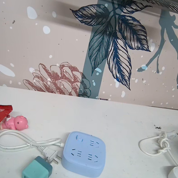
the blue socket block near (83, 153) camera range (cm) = 34.8
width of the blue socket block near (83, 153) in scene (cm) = 9.7
